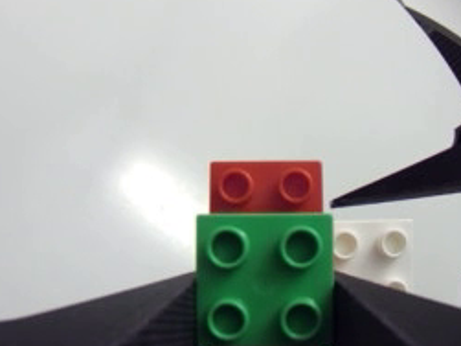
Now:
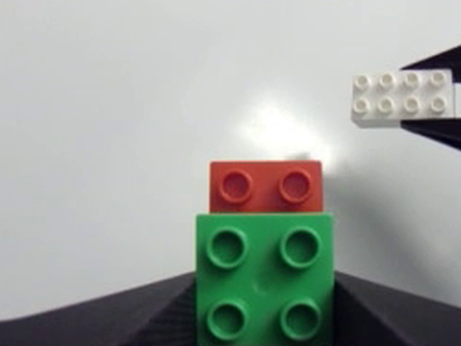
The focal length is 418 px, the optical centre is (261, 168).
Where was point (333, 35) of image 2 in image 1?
[167, 119]
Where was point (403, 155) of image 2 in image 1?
hidden
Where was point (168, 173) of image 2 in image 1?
out of view
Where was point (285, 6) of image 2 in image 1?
[120, 88]
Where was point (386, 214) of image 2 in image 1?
hidden
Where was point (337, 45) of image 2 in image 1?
[170, 129]
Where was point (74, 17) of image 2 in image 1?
out of view
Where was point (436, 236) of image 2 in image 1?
hidden
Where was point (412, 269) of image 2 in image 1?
out of view
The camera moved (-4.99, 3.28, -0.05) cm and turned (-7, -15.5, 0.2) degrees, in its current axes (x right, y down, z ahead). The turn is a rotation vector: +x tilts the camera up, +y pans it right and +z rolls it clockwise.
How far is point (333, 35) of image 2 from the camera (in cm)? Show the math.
Same point in image 1: (167, 119)
Lens distortion: too large to triangulate
Estimated depth ≈ 35.9 cm
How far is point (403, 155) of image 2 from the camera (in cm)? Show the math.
Same point in image 1: hidden, so can't triangulate
Estimated depth ≈ 33.0 cm
